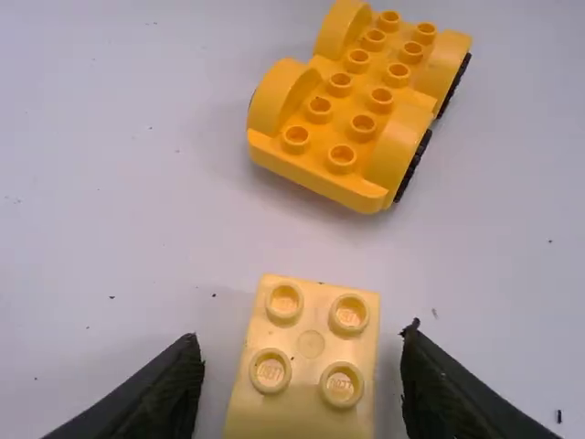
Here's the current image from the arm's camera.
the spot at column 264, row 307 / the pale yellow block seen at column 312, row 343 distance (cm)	1.5
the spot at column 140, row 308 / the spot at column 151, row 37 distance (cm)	13.9
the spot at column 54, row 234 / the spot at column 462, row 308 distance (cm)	13.7
